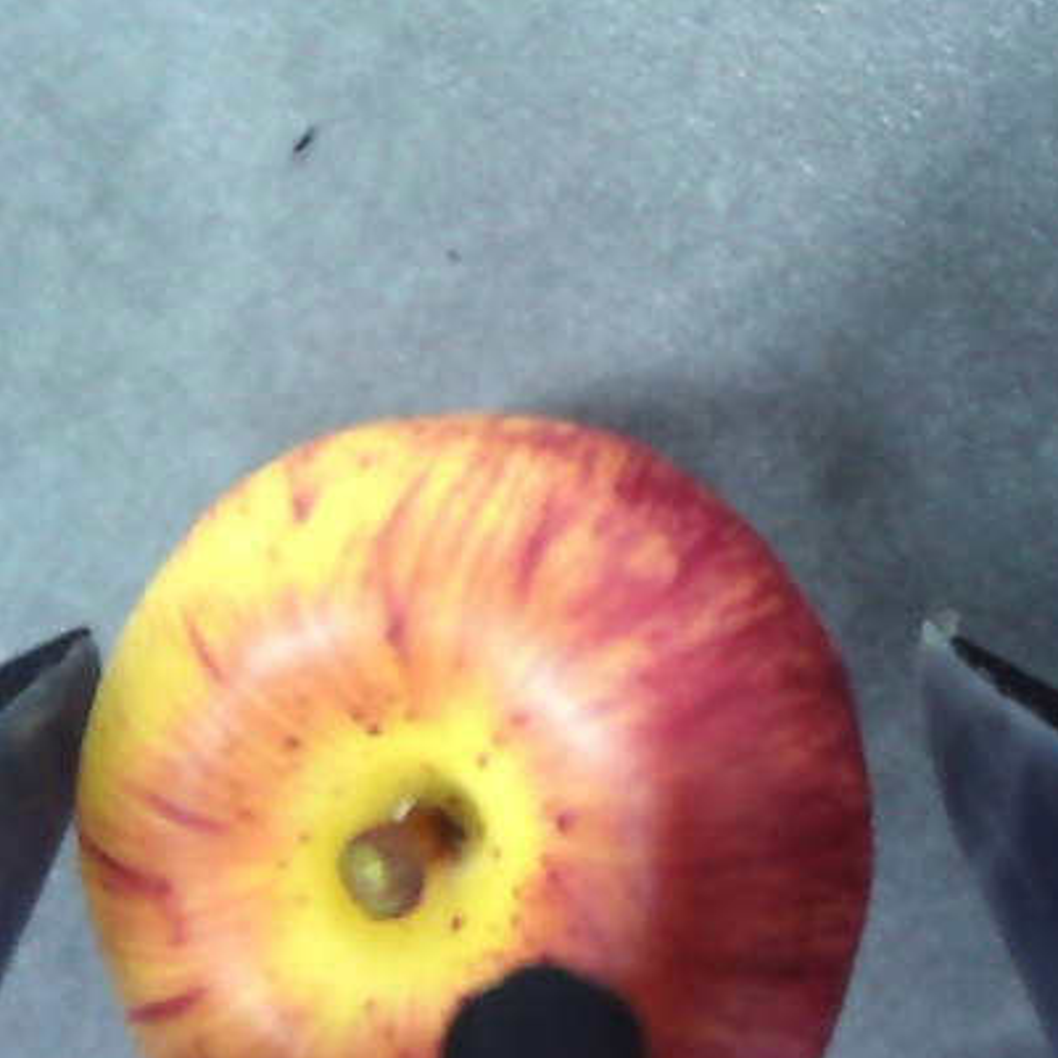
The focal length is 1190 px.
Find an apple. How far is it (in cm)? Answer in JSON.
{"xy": [470, 700], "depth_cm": 9.0}
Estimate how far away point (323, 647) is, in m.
0.09
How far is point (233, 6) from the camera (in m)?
0.17
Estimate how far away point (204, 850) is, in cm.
9.1
